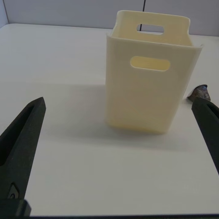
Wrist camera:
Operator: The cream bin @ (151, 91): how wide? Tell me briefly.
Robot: I'd estimate 9.2 cm.
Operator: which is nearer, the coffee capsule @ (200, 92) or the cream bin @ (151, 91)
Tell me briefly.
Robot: Pretty sure it's the cream bin.
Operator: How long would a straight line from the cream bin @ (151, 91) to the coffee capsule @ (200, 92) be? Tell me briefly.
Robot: Straight line: 12.6 cm.
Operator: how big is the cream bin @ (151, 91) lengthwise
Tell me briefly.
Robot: I'd put the cream bin @ (151, 91) at 16.2 cm.
